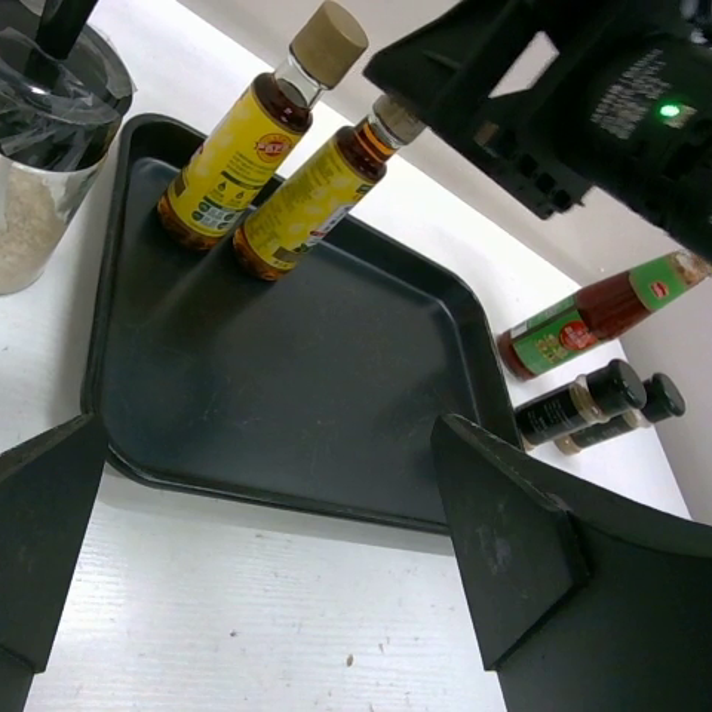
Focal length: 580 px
- In the approach direction, what's the distance between the fingertips and the black tray at (292, 393)? Reply in plain English.
- 12.8 cm in the pointing direction.
- Is the gripper going to be short of the yellow-labelled bottle at (200, 206) even after moving 10 cm in the direction it points?
- yes
- does the jar at (20, 122) fall within 5.4 cm of gripper tips
- no
- Which side of the fingers is the black tray at (292, 393) on, and how far over? Reply in plain English.
- It's 1.0 cm to the right.
- How far does the yellow-labelled bottle at (200, 206) sit to either side of the jaws? Reply in plain English.
- Approximately 4.2 cm to the left.
